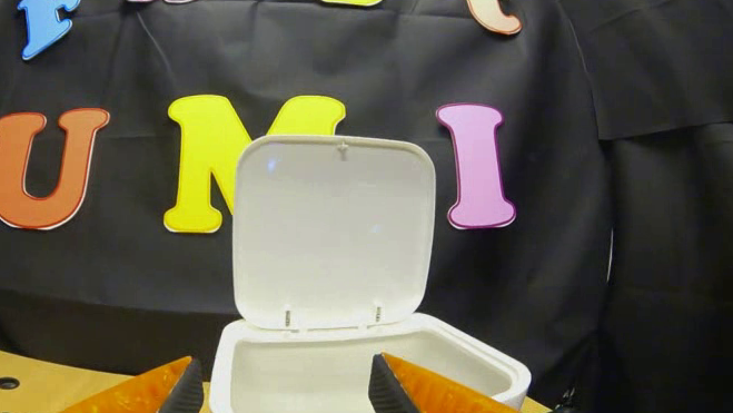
Question: From the camera, how far is the spot at (521, 166)? (in inches)
Answer: 32.0 inches.

Question: Which object has the greater depth, the spot at (175, 47) or the spot at (540, 371)?
Answer: The spot at (540, 371).

Question: The spot at (330, 35) is how far from the camera? (in inches)
Answer: 30.3 inches.

Question: How far from the camera would you say the spot at (237, 246) is? (in inches)
Answer: 12.2 inches.

Question: For this image, is the camera closer to the spot at (473, 375) or not, when compared with the spot at (217, 45)? (Y/N)
Answer: Y.

